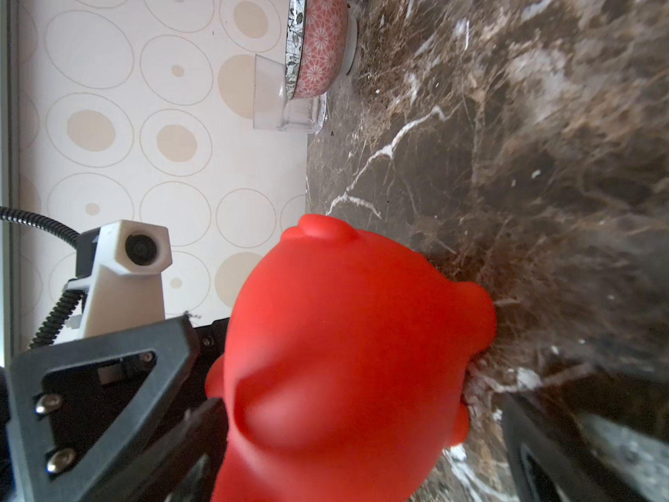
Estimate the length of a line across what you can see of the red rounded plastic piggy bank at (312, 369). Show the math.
Actual size ≈ 10.7 cm
Edges: (226, 346), (468, 413)
Size in the image = √((468 - 226)² + (413 - 346)²) = 251 px
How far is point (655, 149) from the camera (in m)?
0.072
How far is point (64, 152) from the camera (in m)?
0.427
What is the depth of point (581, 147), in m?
0.089
